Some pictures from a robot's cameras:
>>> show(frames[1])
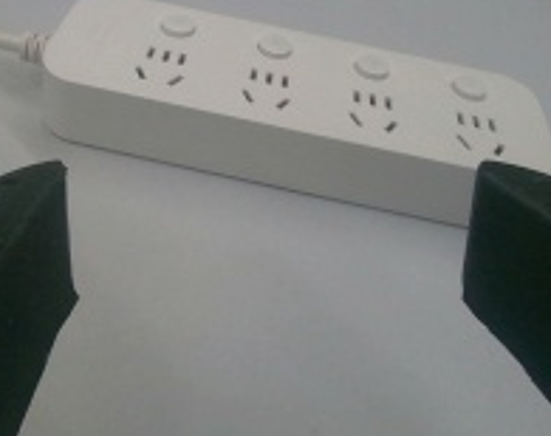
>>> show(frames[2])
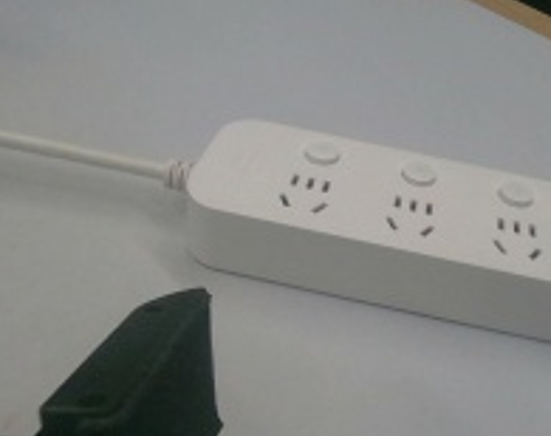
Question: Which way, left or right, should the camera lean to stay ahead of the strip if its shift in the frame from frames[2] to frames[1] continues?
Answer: left

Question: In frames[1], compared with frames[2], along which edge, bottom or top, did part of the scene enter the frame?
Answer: bottom

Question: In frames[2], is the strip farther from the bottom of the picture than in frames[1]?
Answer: no

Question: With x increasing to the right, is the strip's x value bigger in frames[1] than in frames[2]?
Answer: no

